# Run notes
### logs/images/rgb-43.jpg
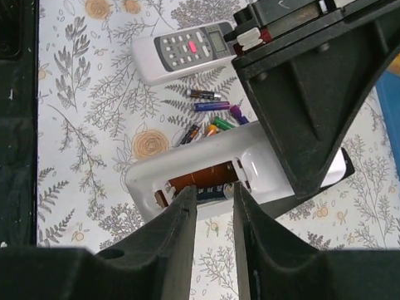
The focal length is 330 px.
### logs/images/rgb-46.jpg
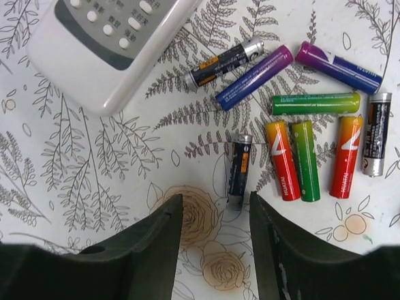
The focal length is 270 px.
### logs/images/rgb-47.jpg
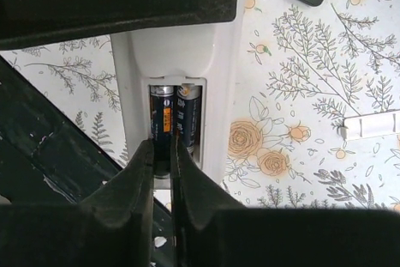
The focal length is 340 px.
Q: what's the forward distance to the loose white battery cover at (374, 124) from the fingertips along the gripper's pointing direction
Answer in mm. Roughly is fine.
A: 105 millimetres
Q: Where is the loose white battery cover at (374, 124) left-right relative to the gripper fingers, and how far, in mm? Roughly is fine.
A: right 196 millimetres
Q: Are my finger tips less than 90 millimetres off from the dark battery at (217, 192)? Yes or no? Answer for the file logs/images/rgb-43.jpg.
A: yes
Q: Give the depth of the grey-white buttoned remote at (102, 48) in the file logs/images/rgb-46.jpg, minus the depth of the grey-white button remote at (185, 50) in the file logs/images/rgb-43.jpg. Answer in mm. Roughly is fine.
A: -250 millimetres
